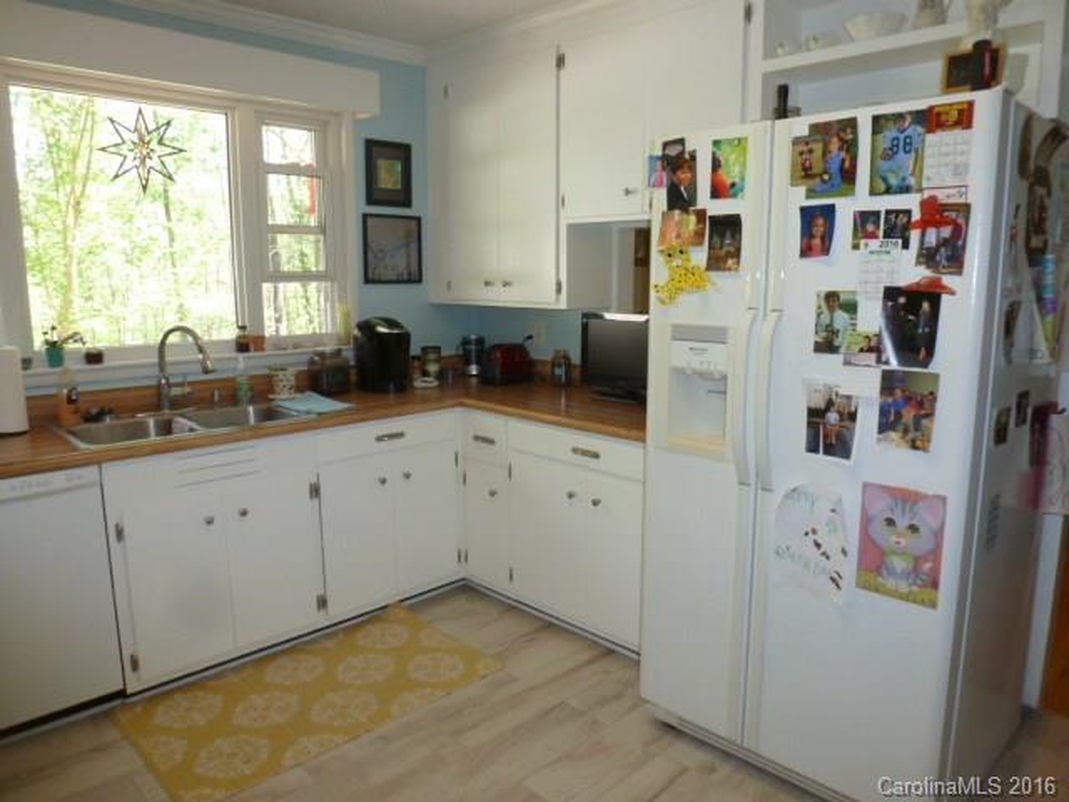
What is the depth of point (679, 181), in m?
2.06
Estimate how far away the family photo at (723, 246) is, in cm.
203.0
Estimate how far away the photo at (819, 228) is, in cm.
184.1
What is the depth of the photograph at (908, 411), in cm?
173.5
